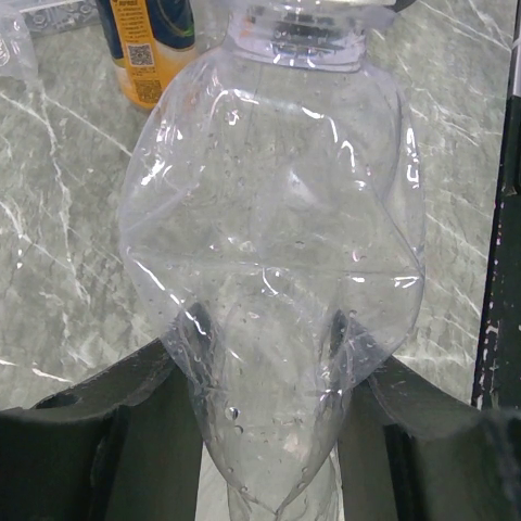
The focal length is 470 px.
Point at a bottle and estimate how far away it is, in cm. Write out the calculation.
Pixel: (149, 26)
Opposite edges: (112, 57), (195, 38)
Apparent size = √((195 − 112)² + (57 − 38)²) = 85 px
Physical size ≈ 6.4 cm
Distance = focal length × physical size / apparent size = 470 × 6.4 / 85 = 35.4 cm
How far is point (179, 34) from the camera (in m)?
0.349
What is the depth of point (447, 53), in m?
0.492
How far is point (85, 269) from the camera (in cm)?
35.7
